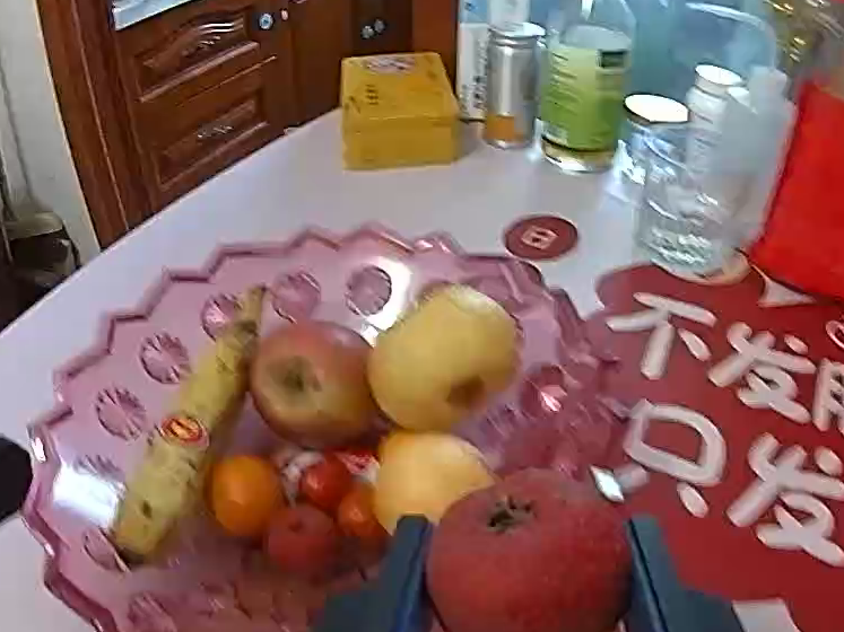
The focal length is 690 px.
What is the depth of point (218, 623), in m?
0.239
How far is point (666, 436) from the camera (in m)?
0.375
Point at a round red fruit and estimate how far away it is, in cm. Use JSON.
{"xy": [530, 573], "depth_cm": 9.5}
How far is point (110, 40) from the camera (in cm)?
95.4
